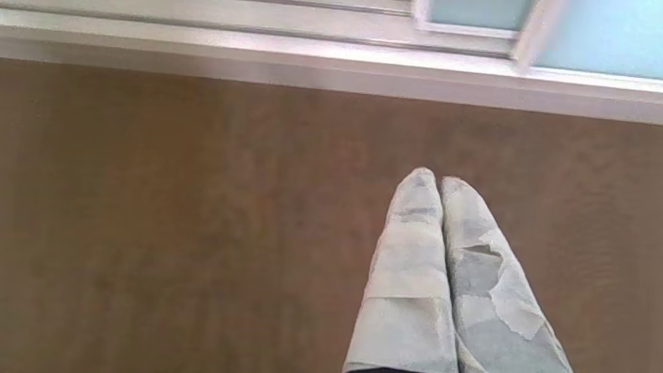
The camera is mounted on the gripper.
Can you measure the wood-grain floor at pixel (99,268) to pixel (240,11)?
32.9 cm
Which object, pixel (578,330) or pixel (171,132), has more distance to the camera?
pixel (171,132)
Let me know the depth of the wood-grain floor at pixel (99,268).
63.7 cm
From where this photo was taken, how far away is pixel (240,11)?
62.8 cm
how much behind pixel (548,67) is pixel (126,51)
10.7 cm
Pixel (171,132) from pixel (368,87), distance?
23.9 cm
